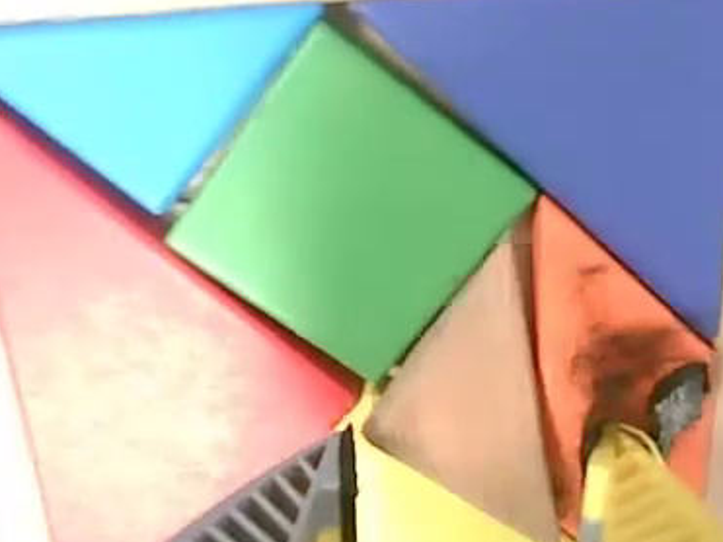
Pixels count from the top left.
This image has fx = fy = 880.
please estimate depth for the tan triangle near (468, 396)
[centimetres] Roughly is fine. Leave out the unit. 12
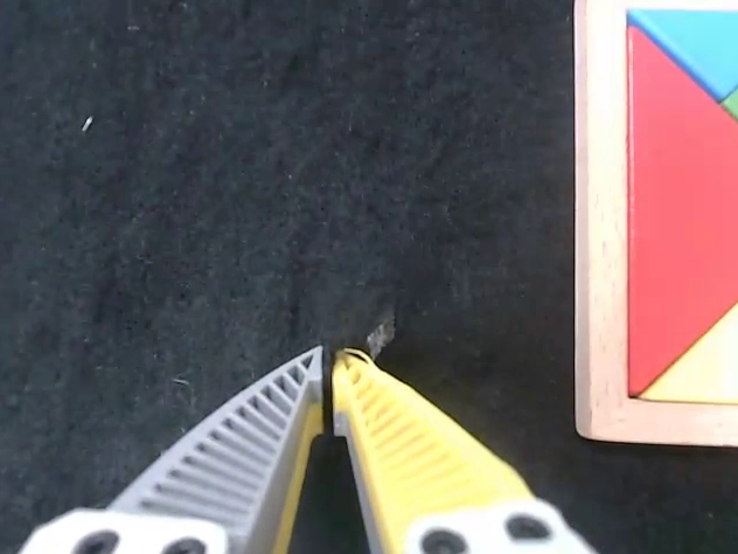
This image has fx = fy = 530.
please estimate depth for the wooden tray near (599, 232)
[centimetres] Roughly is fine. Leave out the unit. 14
